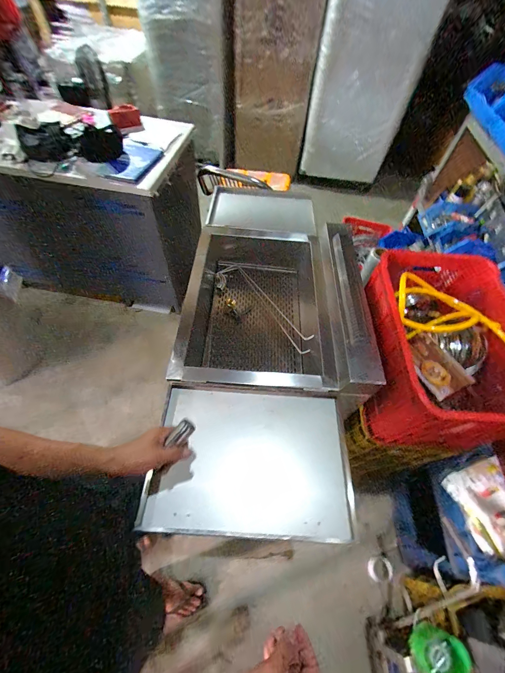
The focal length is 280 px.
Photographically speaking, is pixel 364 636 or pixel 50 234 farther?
pixel 50 234

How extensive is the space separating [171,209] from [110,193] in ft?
0.869

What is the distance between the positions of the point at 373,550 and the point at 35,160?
2.234 metres

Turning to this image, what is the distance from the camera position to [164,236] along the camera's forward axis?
152.7 centimetres

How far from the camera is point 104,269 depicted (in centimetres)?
177.8

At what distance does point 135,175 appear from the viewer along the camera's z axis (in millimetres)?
1137

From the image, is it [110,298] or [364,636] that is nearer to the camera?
[364,636]

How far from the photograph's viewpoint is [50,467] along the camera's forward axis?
0.421 meters

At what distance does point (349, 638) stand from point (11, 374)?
1943 millimetres

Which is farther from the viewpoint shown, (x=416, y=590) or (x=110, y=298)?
(x=110, y=298)

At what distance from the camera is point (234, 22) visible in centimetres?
159.5

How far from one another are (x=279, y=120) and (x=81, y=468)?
2771 mm

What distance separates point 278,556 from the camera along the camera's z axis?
120.6cm

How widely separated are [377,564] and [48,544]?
1.335m

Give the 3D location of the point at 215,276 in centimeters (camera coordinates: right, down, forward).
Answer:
(-15.7, -25.4, 118.9)

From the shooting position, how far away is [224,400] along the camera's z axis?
760 millimetres

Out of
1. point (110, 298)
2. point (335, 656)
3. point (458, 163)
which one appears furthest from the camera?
point (110, 298)

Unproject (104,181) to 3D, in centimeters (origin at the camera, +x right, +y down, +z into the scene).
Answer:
(-62.5, -65.1, 117.4)

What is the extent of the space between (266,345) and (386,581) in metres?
1.119

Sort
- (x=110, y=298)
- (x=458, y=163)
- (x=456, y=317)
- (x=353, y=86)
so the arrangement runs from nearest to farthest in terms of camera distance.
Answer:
(x=456, y=317) < (x=458, y=163) < (x=110, y=298) < (x=353, y=86)

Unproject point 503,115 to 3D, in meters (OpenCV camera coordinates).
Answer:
(1.080, -0.951, 1.199)

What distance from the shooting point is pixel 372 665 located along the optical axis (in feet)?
3.371

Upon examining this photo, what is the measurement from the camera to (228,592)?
1129 mm
